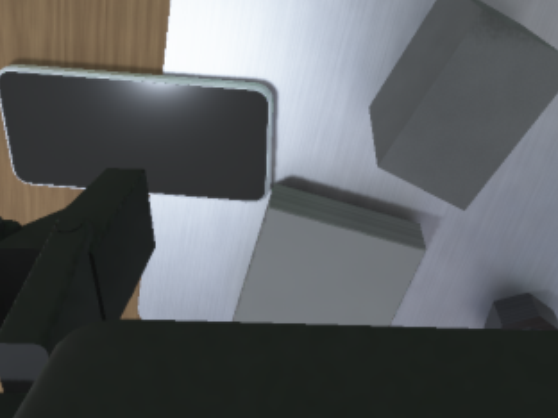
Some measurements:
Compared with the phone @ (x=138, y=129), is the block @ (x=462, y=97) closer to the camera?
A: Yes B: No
A: Yes

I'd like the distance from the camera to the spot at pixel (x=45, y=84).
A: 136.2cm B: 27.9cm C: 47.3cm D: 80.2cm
B: 27.9cm

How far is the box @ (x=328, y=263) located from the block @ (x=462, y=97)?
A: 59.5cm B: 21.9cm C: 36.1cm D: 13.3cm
D: 13.3cm

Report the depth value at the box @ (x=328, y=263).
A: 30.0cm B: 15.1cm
A: 30.0cm

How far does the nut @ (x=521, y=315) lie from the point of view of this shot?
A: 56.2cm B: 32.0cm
B: 32.0cm

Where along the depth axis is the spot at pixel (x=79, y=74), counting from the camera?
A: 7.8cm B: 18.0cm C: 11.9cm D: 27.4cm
D: 27.4cm

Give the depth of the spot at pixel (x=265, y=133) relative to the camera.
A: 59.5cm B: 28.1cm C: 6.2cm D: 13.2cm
B: 28.1cm

